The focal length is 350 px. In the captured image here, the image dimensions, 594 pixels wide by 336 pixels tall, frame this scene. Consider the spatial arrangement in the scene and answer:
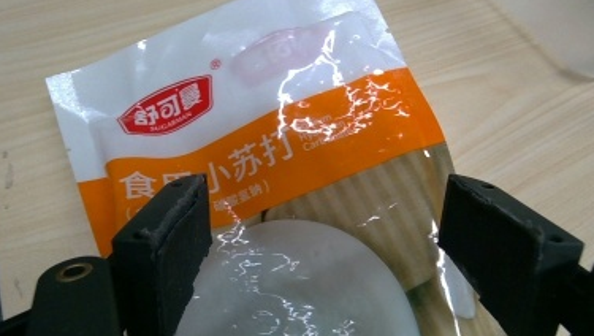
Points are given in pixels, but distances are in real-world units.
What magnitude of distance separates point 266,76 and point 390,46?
2.21 inches

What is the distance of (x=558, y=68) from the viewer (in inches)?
8.43

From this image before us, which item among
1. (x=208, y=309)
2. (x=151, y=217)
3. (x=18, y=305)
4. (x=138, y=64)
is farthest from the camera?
(x=138, y=64)

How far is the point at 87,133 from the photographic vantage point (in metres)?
0.152

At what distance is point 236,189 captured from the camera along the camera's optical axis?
13.9 cm

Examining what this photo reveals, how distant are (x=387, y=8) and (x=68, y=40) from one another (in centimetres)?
19.7

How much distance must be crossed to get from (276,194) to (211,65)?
0.226 feet

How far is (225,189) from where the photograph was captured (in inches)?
5.53

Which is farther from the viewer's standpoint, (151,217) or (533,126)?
(533,126)

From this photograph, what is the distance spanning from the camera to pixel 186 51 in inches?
6.35

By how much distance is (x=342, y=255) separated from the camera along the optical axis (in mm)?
124

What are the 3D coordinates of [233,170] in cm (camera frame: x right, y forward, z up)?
(-2.6, 14.2, -0.1)

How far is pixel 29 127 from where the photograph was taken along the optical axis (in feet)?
0.563

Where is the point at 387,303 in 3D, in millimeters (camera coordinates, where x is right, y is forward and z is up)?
(31, 117, -47)

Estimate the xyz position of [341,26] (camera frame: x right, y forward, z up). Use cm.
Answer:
(2.0, 15.5, 6.4)

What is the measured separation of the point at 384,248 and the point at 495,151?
0.332ft

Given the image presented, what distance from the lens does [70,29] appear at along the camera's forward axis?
203 millimetres

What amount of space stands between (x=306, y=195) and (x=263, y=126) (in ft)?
0.114

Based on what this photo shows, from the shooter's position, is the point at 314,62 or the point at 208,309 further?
the point at 314,62

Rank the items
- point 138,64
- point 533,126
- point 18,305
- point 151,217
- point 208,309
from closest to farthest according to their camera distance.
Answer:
1. point 151,217
2. point 208,309
3. point 18,305
4. point 138,64
5. point 533,126

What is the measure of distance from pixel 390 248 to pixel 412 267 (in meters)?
0.010

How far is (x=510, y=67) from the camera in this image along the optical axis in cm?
21.2

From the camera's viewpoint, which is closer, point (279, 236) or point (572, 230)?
point (279, 236)
